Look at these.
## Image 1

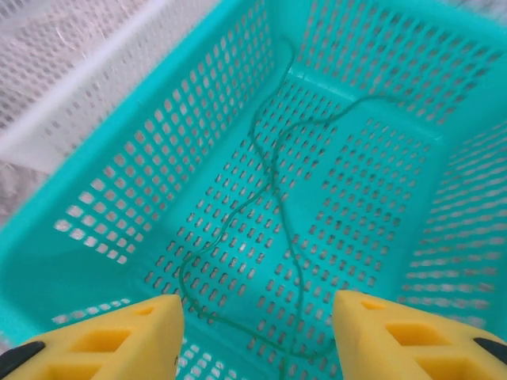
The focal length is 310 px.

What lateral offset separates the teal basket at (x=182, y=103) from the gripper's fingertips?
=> 55 mm to the left
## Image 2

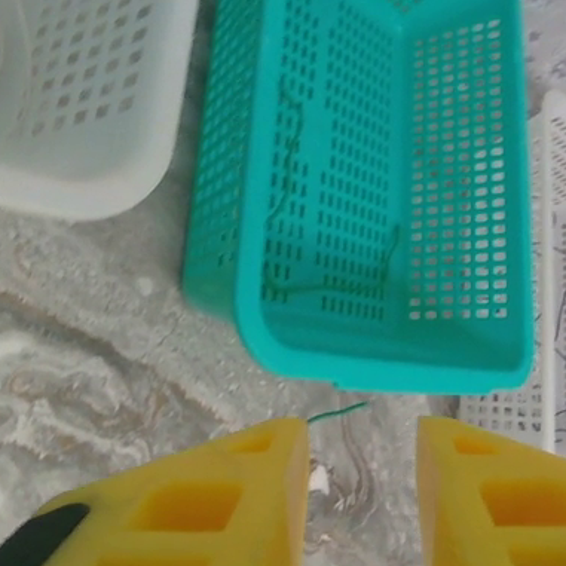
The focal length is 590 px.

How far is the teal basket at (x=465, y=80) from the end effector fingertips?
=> 437 mm
